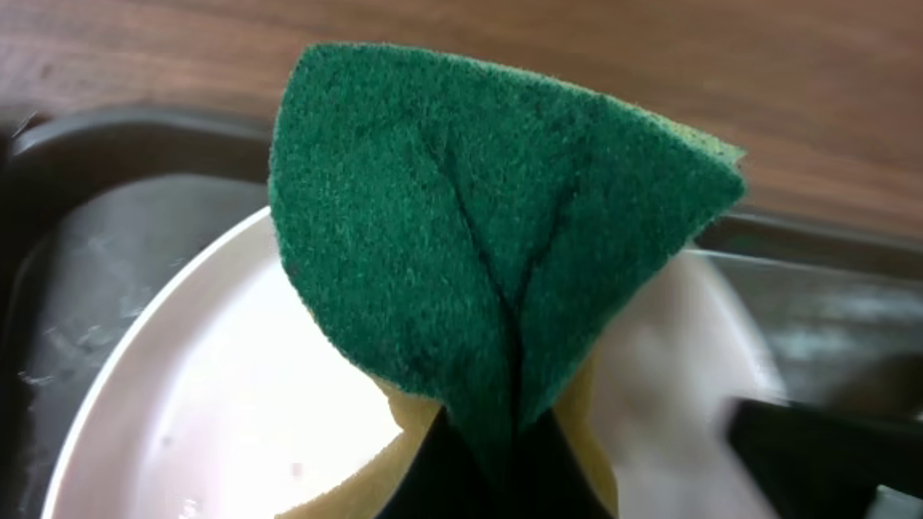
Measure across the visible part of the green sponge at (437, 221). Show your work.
Real size ≈ 5.2 cm
Endpoints: (333, 343), (558, 82)
Size in pixels = √((558 - 333)² + (343 - 82)²) = 345 px
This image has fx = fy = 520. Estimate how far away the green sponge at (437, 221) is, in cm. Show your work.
Distance = focal length × real size / size in pixels = 520 × 5.2 / 345 = 7.8 cm
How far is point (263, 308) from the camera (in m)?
0.142
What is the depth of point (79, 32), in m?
0.142
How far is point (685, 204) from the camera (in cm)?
7.9
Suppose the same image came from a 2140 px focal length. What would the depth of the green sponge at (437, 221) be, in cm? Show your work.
Distance = focal length × real size / size in pixels = 2140 × 5.2 / 345 = 32.3 cm
